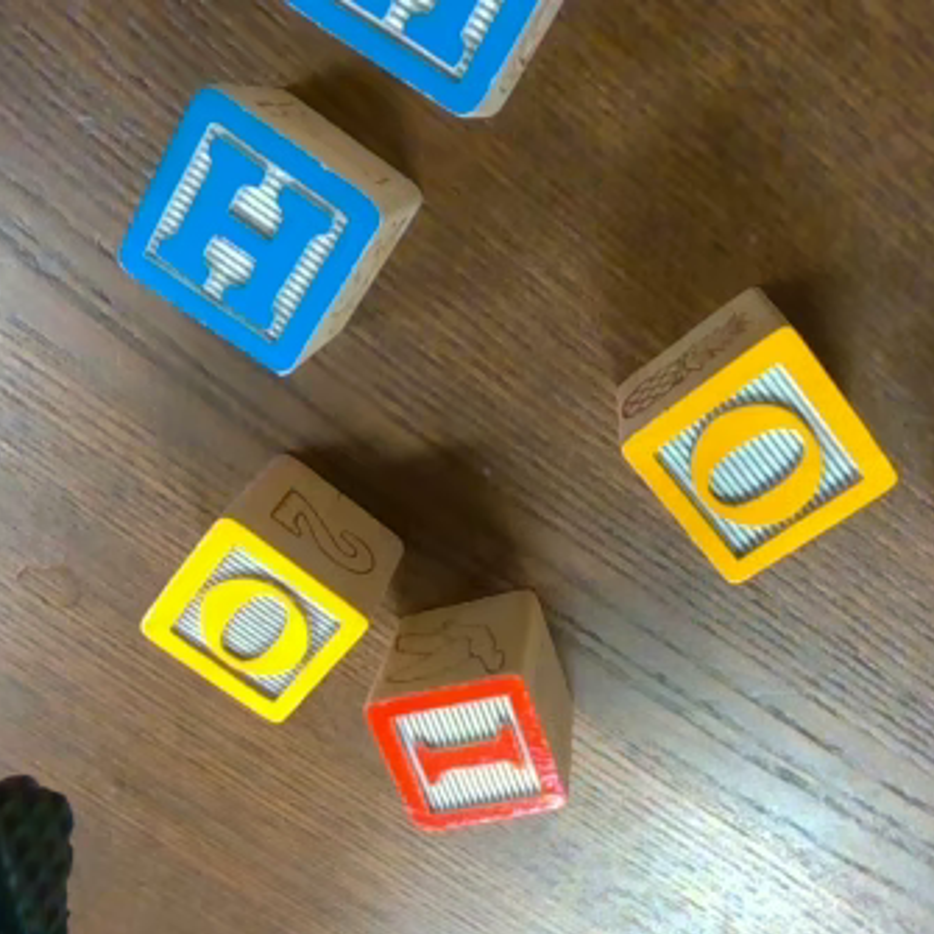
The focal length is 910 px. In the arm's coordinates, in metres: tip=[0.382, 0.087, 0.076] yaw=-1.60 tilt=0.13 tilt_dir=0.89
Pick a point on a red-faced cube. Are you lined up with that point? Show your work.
Red-faced cube: pixel (472, 706)
Going straight down, the gripper lands at: (556, 518)
Gap right in the image ≈ -0.012 m
Gap up in the image ≈ -0.023 m
Image right, in the arm's axes = (cos(yaw), sin(yaw)) = (cos(-1.60), sin(-1.60)) = (-0.029, -1.000)
Image up, in the arm's axes = (-sin(yaw), cos(yaw)) = (1.000, -0.029)
Move = gap right * image right + gap up * image up = -0.012 * (-0.029, -1.000) + (-0.023) * (1.000, -0.029) = (-0.023, 0.013) m
Goal = tip + move = (0.382, 0.087) + (-0.023, 0.013) = (0.359, 0.100) m
Length of the move = sqrt((-0.023)^2 + 0.013^2) = 0.026 m
Lined up (within 0.02 m)? 0.026 >= 0.02, so no
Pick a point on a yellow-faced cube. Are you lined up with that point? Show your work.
Yellow-faced cube: pixel (751, 450)
Going straight down, the gripper lands at: (556, 518)
Gap right in the image ≈ 0.029 m
Gap up in the image ≈ 0.025 m
Image right, in the arm's axes = (cos(yaw), sin(yaw)) = (cos(-1.60), sin(-1.60)) = (-0.029, -1.000)
Image up, in the arm's axes = (-sin(yaw), cos(yaw)) = (1.000, -0.029)
Move = gap right * image right + gap up * image up = 0.029 * (-0.029, -1.000) + 0.025 * (1.000, -0.029) = (0.024, -0.030) m
Goal = tip + move = (0.382, 0.087) + (0.024, -0.030) = (0.406, 0.057) m
Length of the move = sqrt(0.024^2 + (-0.030)^2) = 0.038 m
Lined up (within 0.02 m)? 0.038 >= 0.02, so no
